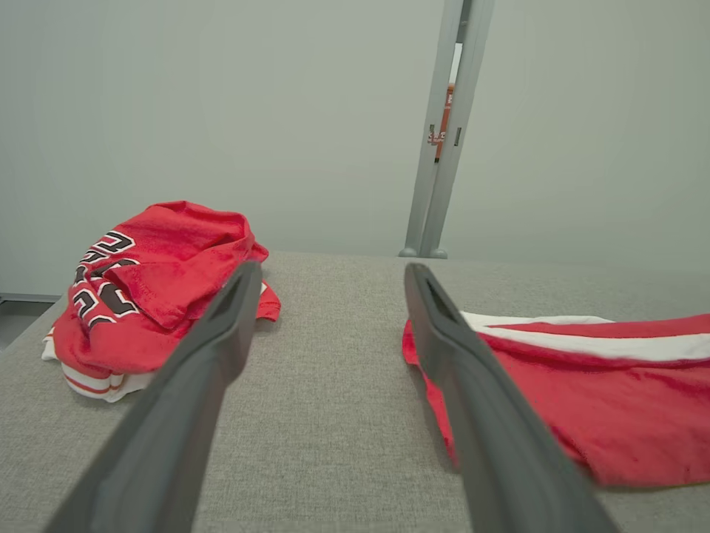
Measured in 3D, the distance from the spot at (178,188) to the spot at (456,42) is 0.586 metres.
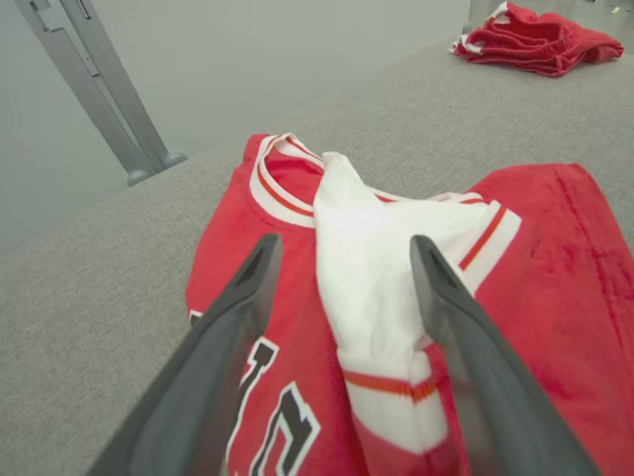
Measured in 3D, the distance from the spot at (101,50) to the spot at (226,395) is 0.576 metres.
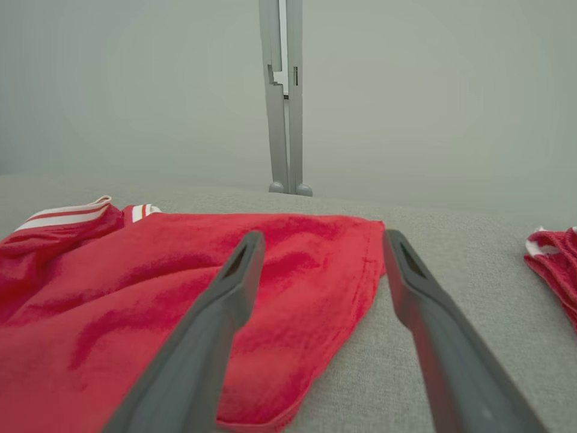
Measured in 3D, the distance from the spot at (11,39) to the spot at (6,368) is 0.903 metres.
